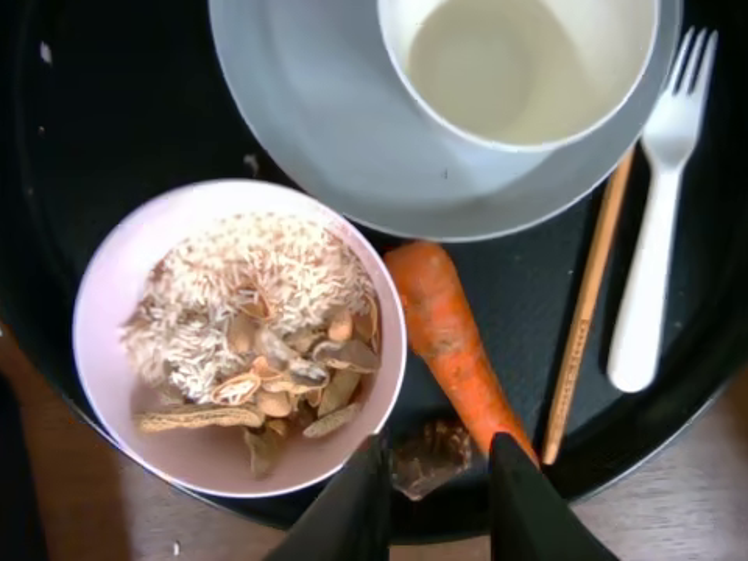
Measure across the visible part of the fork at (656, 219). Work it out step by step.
Physical span ≈ 16.5 cm
Edges: (625, 392), (690, 31)
Span in pixels = √((690 - 625)² + (392 - 31)²) = 367 px
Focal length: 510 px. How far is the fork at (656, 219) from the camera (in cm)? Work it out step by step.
Depth = focal length · physical span / span in pixels = 510 · 16.5 / 367 = 22.9 cm
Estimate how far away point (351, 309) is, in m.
0.214
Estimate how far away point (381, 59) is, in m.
0.219
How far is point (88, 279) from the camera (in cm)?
18.9
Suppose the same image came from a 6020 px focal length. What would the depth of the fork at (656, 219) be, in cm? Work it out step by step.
Depth = focal length · physical span / span in pixels = 6020 · 16.5 / 367 = 270.7 cm
